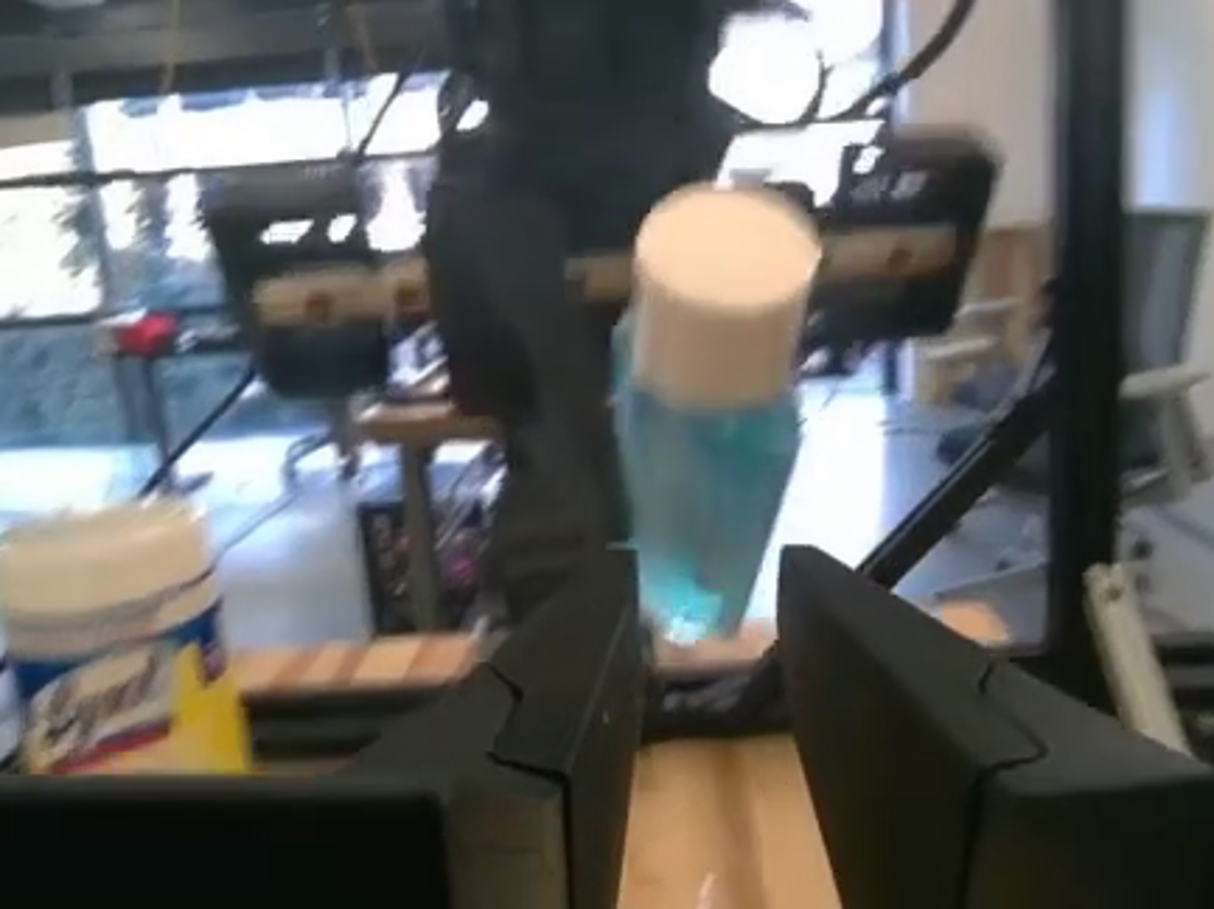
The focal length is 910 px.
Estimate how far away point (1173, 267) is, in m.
2.293
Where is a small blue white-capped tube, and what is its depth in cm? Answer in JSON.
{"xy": [724, 245], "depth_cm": 11.4}
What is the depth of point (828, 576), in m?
0.095
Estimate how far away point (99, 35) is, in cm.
443.9
